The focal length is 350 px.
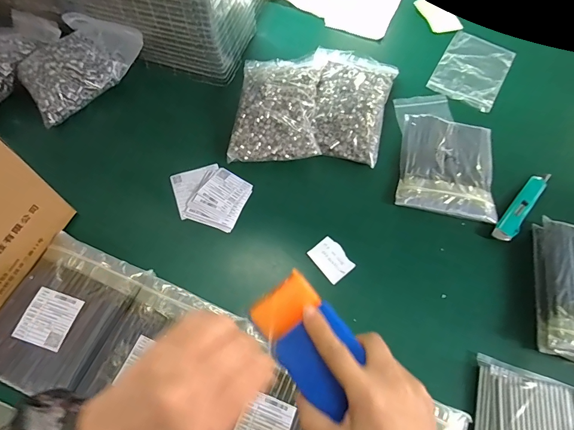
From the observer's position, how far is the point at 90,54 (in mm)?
600

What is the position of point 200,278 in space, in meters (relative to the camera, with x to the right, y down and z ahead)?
(-0.147, 0.107, 0.600)

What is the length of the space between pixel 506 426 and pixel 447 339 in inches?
4.32

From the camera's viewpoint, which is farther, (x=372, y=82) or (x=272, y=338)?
(x=372, y=82)

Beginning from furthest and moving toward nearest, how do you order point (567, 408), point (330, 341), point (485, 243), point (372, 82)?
point (372, 82) → point (485, 243) → point (567, 408) → point (330, 341)

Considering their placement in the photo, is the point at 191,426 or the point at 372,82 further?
the point at 372,82

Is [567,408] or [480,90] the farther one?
[480,90]

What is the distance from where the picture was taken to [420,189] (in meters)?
0.551

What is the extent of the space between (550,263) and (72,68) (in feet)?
2.588

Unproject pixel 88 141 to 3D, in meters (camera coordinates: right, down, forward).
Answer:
(-0.356, -0.133, 0.633)

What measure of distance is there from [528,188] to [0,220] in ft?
2.450

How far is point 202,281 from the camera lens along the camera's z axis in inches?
23.51

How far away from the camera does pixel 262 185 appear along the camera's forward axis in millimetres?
607

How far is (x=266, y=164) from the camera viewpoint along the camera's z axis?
605 millimetres

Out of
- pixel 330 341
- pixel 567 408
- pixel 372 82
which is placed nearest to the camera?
pixel 330 341

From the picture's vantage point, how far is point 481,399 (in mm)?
434

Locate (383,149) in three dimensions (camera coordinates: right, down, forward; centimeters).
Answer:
(16.2, -11.0, 59.2)

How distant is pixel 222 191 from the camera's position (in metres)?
0.554

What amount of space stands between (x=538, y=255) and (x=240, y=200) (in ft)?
1.470

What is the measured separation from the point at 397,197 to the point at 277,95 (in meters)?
0.257

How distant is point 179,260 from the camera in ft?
1.991

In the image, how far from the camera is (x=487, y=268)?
1.687 feet

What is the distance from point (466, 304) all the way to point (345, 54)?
0.488 m
